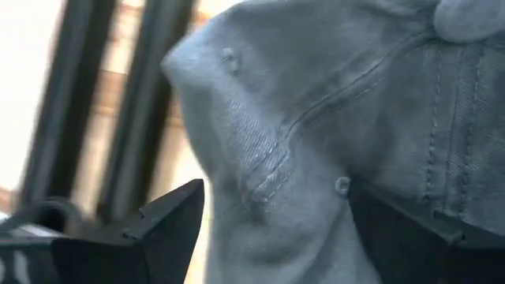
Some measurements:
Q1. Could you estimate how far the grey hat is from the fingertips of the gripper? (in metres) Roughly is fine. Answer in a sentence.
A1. It measures 0.05 metres.

